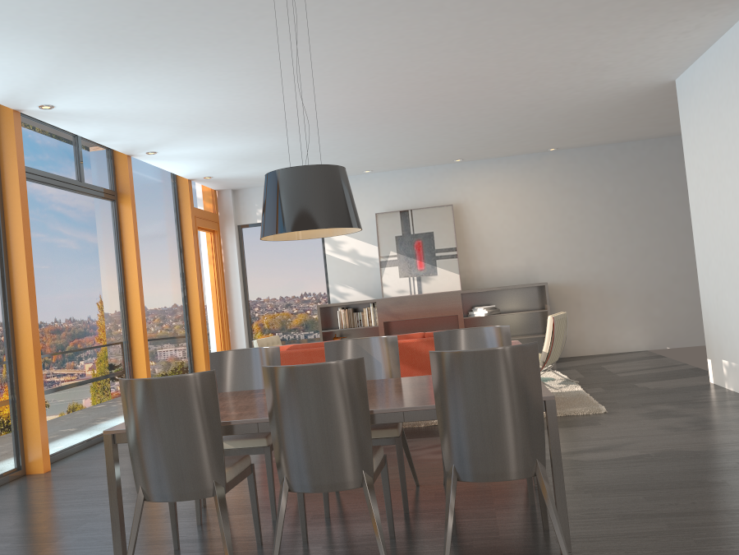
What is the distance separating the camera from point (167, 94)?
6.28m

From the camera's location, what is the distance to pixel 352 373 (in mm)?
3225

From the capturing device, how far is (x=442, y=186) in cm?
1139

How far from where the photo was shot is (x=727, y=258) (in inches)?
266

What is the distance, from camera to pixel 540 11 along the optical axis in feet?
17.3

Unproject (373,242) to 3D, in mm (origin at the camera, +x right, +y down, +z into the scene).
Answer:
(56, -558, 11509)

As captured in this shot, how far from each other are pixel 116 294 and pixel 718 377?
647 centimetres

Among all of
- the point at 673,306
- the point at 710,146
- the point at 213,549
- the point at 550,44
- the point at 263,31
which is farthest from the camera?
the point at 673,306

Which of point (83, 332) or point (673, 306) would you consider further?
point (673, 306)

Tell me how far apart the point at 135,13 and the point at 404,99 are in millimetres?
3306

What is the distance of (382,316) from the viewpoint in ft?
35.4

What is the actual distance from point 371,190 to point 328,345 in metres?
7.09

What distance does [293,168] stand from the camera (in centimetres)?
380

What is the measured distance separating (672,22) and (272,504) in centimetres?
474

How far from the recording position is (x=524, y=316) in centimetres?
1108

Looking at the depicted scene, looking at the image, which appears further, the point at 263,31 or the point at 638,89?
the point at 638,89

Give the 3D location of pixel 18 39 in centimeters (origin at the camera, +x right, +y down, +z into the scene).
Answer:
(-232, -157, 474)

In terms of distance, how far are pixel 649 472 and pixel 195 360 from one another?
7208 millimetres

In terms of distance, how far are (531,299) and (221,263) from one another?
4858 mm

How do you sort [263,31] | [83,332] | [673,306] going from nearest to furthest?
[263,31] < [83,332] < [673,306]

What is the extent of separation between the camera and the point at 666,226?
36.1ft

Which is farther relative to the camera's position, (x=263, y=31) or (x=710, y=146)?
(x=710, y=146)

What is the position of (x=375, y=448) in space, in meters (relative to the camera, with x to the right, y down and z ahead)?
(0.03, 0.85, 3.62)
